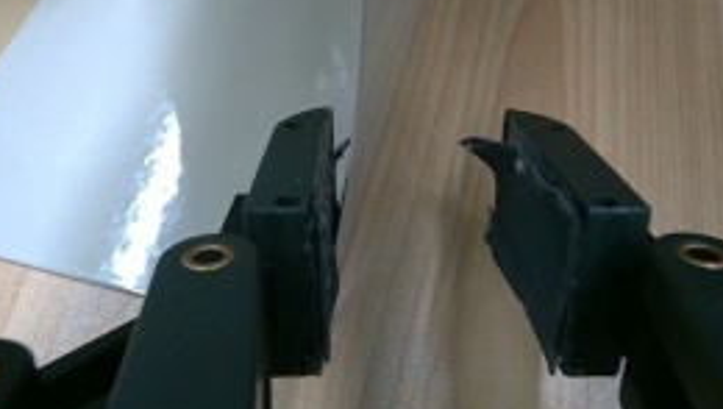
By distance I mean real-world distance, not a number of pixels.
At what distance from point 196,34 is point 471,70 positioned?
0.191 ft

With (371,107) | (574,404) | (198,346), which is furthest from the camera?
(371,107)

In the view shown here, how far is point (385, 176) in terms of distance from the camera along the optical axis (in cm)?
11.6

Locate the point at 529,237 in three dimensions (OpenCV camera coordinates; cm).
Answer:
(2.3, 0.4, 8.1)

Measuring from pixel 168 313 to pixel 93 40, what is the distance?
0.324 ft

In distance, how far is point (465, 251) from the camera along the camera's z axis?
4.26 inches

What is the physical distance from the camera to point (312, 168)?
76 millimetres

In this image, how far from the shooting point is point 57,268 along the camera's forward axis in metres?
0.110

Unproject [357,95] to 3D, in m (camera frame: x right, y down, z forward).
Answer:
(-0.001, -0.022, 0.122)

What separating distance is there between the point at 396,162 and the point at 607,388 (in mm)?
54

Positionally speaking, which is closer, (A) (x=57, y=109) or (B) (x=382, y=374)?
(B) (x=382, y=374)

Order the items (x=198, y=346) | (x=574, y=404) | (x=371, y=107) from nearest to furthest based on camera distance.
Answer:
(x=198, y=346)
(x=574, y=404)
(x=371, y=107)

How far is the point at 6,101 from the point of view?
126 millimetres

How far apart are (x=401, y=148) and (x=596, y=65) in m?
0.046

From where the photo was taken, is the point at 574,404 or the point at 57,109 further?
the point at 57,109

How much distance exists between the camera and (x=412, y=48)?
0.129 m

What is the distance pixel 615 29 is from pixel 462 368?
0.082 meters

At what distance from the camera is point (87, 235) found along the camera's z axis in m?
0.112

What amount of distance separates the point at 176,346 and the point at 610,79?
0.106 m

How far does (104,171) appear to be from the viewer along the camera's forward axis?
11.8cm

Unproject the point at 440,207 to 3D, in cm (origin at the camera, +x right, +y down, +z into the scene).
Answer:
(1.5, 0.0, 11.2)

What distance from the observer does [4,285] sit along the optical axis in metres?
0.109
